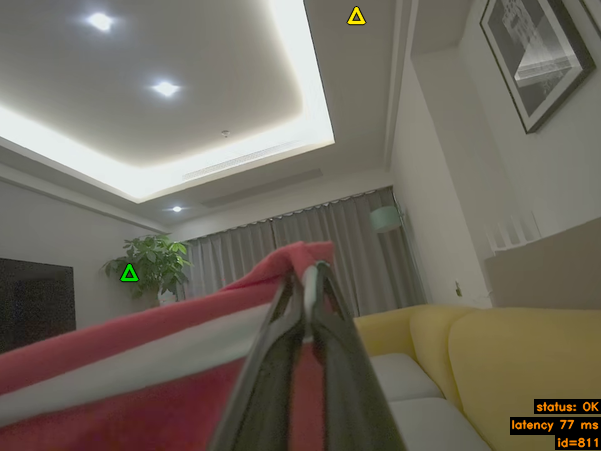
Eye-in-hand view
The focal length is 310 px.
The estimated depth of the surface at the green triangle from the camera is 3.10 m.
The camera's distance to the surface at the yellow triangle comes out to 1.85 m.
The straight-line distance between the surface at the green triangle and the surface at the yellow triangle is 2.94 m.
